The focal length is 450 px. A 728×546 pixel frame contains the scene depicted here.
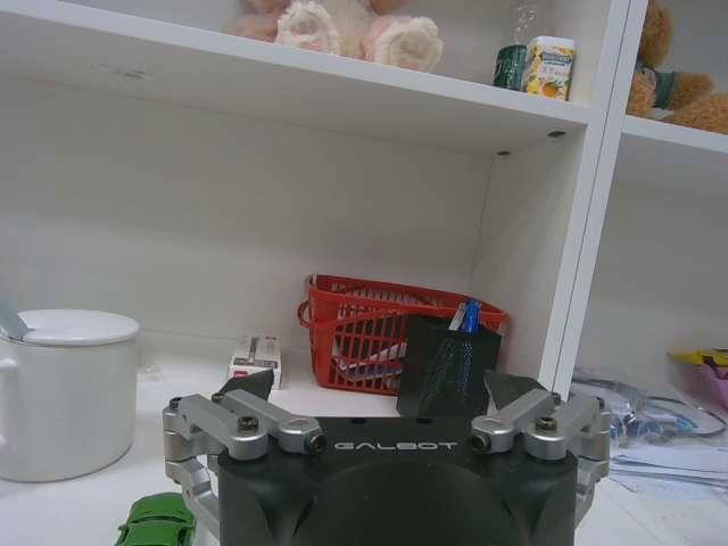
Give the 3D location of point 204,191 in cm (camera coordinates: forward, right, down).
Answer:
(63.7, -22.1, -12.2)

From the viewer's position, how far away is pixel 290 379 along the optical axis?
53.7 cm

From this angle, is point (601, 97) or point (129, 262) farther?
point (129, 262)

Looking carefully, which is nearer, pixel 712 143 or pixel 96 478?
pixel 96 478

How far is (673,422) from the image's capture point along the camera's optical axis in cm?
49.9

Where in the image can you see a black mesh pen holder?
(449, 371)

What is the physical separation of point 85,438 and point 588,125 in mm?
509

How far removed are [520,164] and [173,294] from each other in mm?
518

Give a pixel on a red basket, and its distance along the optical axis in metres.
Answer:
[375,330], 0.507 metres

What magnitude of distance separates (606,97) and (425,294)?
13.69 inches

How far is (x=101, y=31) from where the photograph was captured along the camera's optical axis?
1.263ft

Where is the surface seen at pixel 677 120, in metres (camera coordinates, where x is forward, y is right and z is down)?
(0.522, 0.379, -0.186)

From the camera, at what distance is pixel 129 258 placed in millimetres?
638

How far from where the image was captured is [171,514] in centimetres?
24.6

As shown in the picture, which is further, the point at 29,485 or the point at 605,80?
the point at 605,80

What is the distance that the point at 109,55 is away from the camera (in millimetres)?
446

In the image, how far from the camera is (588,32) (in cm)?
46.2

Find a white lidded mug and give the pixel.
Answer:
(63,390)

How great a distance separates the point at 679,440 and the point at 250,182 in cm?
61.9

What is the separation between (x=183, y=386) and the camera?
18.52 inches
